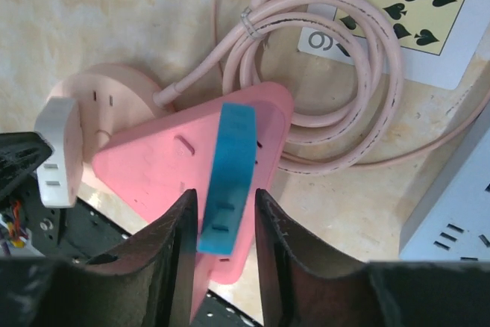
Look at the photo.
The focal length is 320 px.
How far away is the white adapter at 58,127 from the hand's fingertips, in centimetres? No need to be exact. Format: JSON
Answer:
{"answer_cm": 11}
How far would the fingers have to move in a straight line to touch the pale blue power strip at 236,140, in centimetres? No need to be exact. Format: JSON
Answer:
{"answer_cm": 3}
